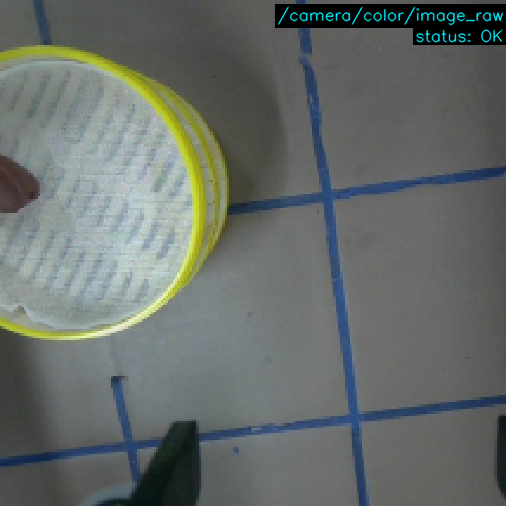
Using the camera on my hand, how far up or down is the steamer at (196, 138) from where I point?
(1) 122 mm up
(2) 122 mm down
1
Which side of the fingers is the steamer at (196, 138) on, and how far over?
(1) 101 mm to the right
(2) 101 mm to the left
2
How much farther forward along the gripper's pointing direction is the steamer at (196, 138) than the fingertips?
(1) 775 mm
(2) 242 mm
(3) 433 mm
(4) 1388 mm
2
